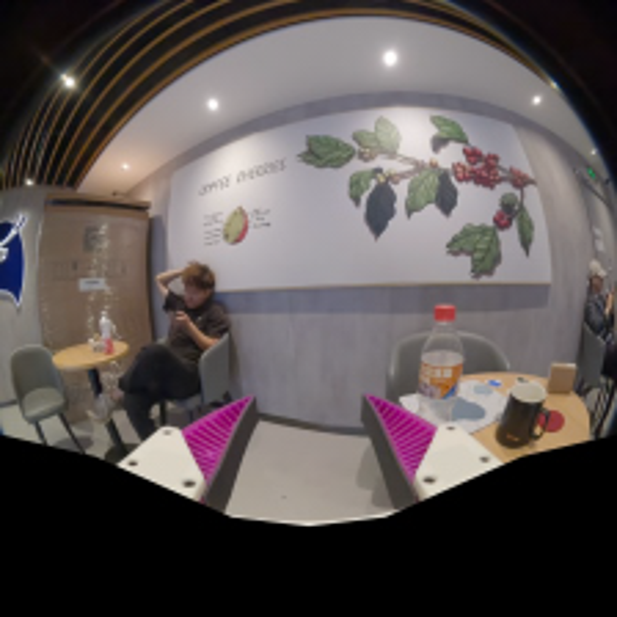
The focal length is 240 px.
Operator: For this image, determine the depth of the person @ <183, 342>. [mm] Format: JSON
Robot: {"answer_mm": 1464}
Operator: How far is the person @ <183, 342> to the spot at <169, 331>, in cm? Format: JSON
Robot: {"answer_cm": 16.6}
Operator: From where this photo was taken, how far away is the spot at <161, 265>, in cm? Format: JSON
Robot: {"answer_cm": 191.5}
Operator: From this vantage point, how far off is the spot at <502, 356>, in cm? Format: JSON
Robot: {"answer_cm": 82.5}
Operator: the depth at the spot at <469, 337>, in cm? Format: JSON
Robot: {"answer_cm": 105.0}
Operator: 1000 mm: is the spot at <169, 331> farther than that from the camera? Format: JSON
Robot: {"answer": true}
